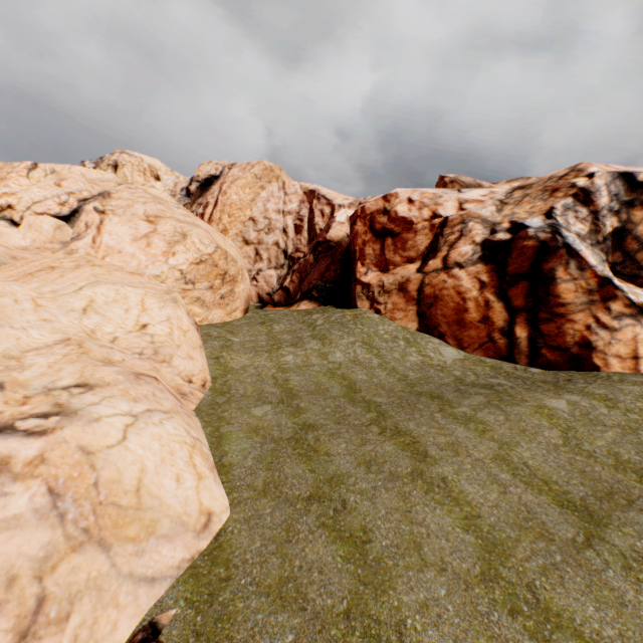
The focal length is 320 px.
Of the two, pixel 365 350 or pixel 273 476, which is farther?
pixel 365 350

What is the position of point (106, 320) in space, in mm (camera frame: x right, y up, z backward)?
(-9028, 21, -13531)

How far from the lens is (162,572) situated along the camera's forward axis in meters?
6.50

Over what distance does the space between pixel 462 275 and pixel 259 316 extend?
16.6 metres

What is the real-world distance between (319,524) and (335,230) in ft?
108

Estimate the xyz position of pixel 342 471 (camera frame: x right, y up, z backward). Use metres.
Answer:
(0.63, -4.57, -9.79)

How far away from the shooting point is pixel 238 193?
62281 mm

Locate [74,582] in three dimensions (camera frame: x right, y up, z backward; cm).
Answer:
(-430, -454, -560)

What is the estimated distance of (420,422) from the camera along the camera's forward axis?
12484 millimetres

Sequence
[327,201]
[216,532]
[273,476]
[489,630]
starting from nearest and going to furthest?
[489,630], [216,532], [273,476], [327,201]

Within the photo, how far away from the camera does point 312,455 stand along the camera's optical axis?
10586 millimetres

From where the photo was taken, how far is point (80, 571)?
5.75m

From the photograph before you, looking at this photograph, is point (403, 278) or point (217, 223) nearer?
point (403, 278)

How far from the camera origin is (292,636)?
5562mm

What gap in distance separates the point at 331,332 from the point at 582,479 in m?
15.9

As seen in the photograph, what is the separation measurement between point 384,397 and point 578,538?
26.5 feet

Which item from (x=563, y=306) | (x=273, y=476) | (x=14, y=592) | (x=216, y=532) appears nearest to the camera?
(x=14, y=592)

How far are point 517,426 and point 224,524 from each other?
10885 mm

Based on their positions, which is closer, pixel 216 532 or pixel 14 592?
pixel 14 592

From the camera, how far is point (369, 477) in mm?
9508

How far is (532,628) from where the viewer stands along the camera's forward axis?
6.00 metres

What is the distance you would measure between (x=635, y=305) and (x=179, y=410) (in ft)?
75.4

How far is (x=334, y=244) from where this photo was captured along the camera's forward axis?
36125 mm
